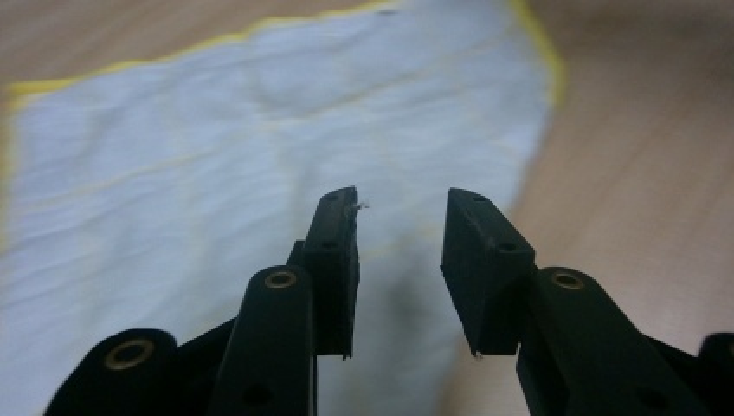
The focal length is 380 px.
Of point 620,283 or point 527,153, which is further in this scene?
point 527,153

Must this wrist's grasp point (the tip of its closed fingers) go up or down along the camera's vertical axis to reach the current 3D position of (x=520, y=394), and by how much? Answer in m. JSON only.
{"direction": "down", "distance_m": 0.054}

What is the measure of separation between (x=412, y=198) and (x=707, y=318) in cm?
11.3

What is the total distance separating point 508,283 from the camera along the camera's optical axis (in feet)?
0.25

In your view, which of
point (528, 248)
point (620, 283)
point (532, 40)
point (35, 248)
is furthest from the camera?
point (532, 40)

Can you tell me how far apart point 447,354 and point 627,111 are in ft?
0.47

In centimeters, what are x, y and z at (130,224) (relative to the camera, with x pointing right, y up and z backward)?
(-10.8, -0.7, -17.1)

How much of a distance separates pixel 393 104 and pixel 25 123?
0.687 ft

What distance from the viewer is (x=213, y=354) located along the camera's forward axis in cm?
6.3

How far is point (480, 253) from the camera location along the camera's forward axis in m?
0.08

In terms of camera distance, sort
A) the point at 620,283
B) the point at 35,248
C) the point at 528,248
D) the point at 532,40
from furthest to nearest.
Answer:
the point at 532,40
the point at 35,248
the point at 620,283
the point at 528,248

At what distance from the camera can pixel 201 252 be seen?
6.33 inches

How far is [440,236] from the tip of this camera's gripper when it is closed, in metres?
0.04

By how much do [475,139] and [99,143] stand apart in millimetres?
195

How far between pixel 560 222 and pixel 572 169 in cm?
2.8

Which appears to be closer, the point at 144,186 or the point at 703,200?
the point at 703,200

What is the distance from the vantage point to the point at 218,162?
0.607 ft

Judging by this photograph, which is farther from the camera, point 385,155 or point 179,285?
point 385,155

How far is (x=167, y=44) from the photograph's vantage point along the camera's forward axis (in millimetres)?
238

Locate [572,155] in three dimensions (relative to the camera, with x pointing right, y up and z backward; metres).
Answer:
(0.092, 0.024, -0.167)

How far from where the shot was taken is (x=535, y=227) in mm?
152

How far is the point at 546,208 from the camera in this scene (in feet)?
0.51

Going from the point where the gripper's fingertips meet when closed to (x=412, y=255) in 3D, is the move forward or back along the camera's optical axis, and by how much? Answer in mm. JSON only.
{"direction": "forward", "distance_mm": 37}

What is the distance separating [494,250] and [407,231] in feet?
0.27

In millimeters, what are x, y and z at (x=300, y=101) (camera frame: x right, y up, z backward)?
(-36, 57, -201)

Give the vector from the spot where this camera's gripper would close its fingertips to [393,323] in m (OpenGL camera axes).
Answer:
(0.000, -0.035, -0.025)

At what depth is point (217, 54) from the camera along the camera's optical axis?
22.8cm
